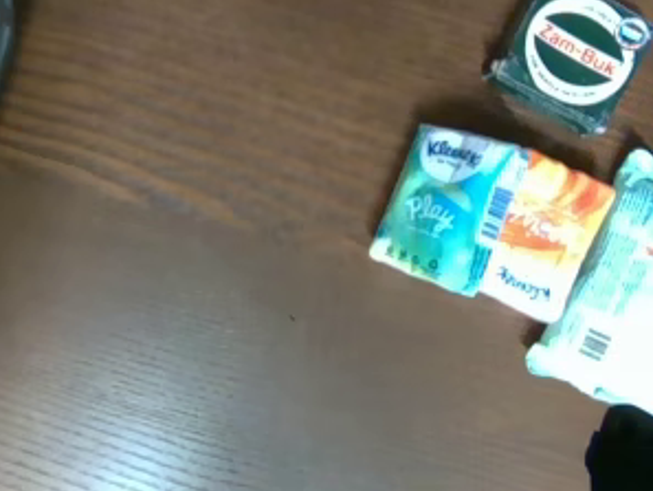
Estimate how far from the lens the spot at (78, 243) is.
Somewhere near 37.0 cm.

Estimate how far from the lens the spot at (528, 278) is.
Somewhere near 36.6 cm.

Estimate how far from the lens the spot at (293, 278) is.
Somewhere near 38.3 cm.

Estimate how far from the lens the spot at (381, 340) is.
Somewhere near 38.9 cm.

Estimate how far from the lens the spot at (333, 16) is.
Somewhere near 38.1 cm.

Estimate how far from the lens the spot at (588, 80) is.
Somewhere near 37.3 cm.

